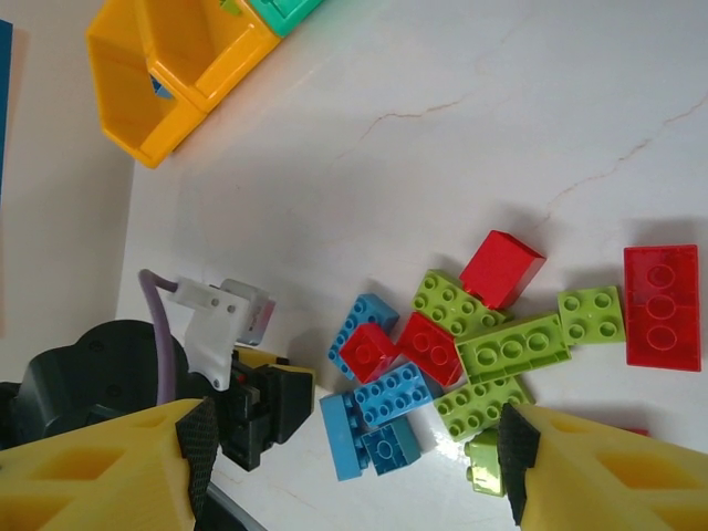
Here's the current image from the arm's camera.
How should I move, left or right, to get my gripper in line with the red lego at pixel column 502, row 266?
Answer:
right
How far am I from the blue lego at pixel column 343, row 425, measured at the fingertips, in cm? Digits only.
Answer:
26.3
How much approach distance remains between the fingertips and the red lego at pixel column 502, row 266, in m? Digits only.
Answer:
0.170
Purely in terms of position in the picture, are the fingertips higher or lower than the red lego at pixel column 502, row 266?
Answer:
lower
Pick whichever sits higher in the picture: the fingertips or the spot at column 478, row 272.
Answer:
the spot at column 478, row 272
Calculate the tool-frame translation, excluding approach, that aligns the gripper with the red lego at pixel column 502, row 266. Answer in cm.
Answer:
right 9.0; down 4.8
